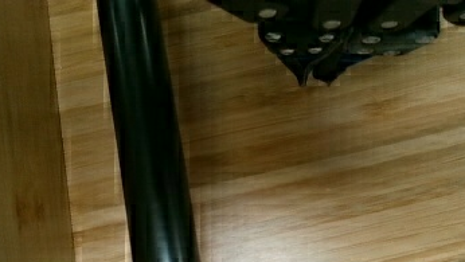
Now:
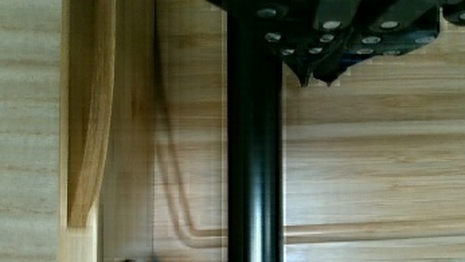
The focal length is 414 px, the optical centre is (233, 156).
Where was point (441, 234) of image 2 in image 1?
out of view
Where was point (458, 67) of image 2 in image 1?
[286, 109]
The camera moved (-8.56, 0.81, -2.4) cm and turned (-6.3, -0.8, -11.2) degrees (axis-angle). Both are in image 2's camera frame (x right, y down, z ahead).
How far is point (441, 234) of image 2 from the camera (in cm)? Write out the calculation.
Same point in image 1: out of view, so can't triangulate
Depth ~ 21.9 cm
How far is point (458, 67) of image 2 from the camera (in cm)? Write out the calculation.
Same point in image 1: (286, 109)
Lens distortion: small
Without the rotation = (286, 109) rotated by (6.3, 0.8, 11.2) degrees = (306, 74)
Shift in x = 306 - 458 = -152 px
Pixels from centre = 306 - 233 = 73 px
Depth = (focal length * move right - pixels from centre * move ahead) / shift = (414 * (-8.56) - 73 * (-2.4)) / (-152) = (-3543.84 - (-175.2)) / (-152) = -3368.64 / (-152) = 22.2 cm
